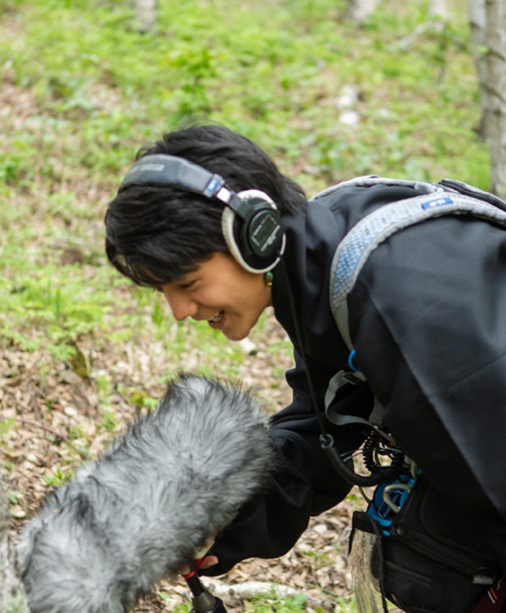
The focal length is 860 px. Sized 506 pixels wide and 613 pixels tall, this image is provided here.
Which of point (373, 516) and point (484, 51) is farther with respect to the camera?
point (484, 51)

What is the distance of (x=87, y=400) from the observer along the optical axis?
4.70m

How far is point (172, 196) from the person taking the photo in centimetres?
204

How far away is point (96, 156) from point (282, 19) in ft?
22.4

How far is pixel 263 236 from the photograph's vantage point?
2044mm

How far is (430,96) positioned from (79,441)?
851 cm

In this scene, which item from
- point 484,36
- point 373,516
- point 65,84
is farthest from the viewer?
point 484,36

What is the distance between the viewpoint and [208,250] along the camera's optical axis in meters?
2.09

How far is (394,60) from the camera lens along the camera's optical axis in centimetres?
1251

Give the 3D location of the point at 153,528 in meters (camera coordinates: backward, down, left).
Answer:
(-2.01, 0.53, 0.24)

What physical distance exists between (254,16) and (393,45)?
2.16m

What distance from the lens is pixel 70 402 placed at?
4633mm

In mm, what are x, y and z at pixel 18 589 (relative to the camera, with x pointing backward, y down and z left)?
(-1835, 616, 512)

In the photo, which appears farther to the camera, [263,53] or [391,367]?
[263,53]

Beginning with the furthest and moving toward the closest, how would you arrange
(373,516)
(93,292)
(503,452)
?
(93,292), (373,516), (503,452)

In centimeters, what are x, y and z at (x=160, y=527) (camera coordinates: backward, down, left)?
(-203, 53, 22)

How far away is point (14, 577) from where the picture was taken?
1833 millimetres

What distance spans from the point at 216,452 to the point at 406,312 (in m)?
0.70

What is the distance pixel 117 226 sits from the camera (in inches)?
83.8

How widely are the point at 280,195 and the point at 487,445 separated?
80cm

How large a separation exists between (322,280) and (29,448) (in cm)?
252

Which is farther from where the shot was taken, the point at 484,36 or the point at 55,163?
the point at 484,36

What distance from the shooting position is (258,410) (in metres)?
2.46
